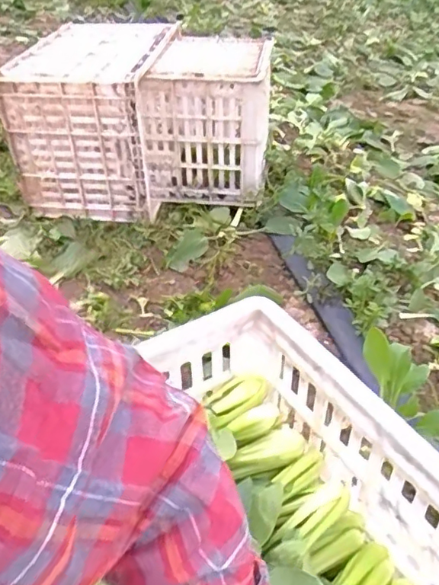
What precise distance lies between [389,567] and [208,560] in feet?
0.85

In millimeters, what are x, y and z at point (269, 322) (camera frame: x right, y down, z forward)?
(52, 31, 558)

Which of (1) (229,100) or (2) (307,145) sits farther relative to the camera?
(2) (307,145)

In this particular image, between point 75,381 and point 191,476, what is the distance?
115 mm

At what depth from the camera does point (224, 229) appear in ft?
3.99

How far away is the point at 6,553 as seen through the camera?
0.20 meters

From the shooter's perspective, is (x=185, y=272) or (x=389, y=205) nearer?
(x=185, y=272)

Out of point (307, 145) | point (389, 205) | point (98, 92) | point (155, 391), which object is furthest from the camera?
point (307, 145)

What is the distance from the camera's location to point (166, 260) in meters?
1.11

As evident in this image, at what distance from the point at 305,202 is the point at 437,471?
2.869 ft

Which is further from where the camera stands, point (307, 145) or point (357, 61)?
point (357, 61)

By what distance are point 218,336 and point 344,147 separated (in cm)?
123.3

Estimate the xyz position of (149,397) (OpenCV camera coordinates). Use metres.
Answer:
(-0.040, 0.061, 0.313)

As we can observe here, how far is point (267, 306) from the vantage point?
0.56 m

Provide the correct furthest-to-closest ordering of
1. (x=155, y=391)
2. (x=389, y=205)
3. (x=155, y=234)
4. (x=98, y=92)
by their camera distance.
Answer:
(x=389, y=205) > (x=155, y=234) > (x=98, y=92) > (x=155, y=391)

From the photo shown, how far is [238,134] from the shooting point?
46.43 inches

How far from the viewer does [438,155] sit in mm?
1602

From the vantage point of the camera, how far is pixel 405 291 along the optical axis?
1.05 metres

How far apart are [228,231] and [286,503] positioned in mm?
773

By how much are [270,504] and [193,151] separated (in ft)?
3.00

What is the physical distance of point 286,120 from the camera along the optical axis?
174.7cm

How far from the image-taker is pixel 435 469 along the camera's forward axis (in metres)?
0.42

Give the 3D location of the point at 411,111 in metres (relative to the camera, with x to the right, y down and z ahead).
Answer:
(0.705, -0.664, 1.934)
